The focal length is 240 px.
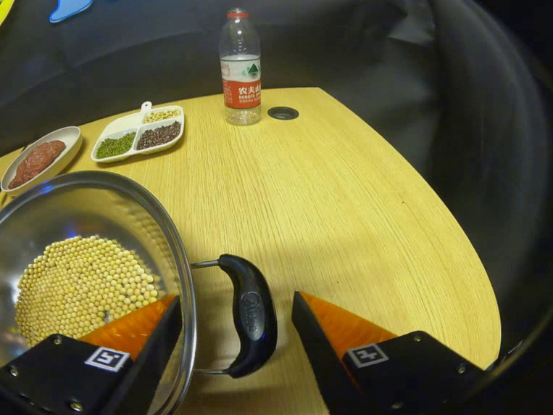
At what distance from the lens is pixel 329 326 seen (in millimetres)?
104

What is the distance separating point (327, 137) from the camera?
0.335 metres

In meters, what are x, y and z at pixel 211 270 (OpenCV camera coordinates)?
(-0.053, 0.061, 0.184)

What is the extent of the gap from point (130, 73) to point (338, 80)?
48.6 centimetres

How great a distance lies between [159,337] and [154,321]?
0.015 m

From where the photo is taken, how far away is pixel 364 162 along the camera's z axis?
297mm

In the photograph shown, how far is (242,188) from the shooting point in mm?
253

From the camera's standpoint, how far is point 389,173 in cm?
28.6

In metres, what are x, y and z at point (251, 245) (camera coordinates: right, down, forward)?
(-0.022, 0.039, 0.204)

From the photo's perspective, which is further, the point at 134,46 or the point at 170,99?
the point at 170,99

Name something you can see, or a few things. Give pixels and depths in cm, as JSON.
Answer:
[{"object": "tray", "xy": [139, 133], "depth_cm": 31.0}, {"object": "pot", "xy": [72, 263], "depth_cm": 15.7}, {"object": "bottle", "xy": [240, 67], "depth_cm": 27.4}]

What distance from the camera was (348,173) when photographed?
0.280 metres

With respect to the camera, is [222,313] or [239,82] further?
[239,82]

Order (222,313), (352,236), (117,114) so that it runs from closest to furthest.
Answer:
(222,313), (352,236), (117,114)

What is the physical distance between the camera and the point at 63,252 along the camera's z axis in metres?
0.162

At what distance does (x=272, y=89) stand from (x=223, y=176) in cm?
34.7

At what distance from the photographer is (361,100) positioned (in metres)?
0.530

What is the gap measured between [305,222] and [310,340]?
0.444ft
